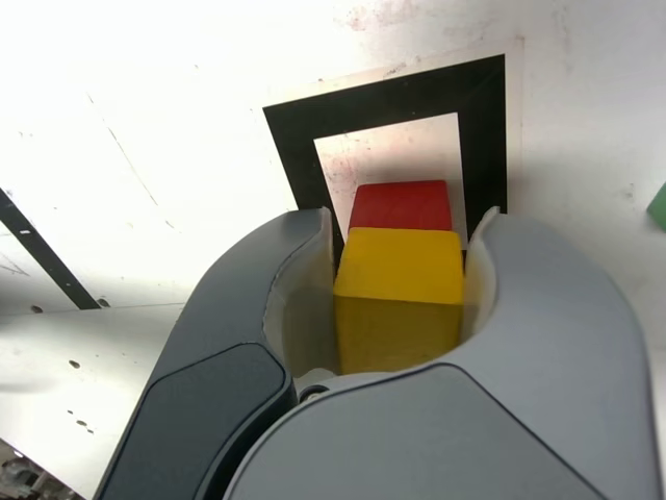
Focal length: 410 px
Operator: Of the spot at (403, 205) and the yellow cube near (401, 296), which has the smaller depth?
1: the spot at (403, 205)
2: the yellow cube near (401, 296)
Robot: 2
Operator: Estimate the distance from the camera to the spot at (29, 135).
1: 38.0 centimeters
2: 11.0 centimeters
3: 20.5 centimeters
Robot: 3
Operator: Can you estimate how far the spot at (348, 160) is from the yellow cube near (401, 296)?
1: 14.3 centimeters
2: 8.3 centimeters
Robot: 2
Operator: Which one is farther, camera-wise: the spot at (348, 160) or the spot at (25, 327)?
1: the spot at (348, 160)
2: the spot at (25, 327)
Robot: 2
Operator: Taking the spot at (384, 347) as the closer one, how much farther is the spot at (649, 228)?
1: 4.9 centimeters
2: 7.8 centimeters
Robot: 1
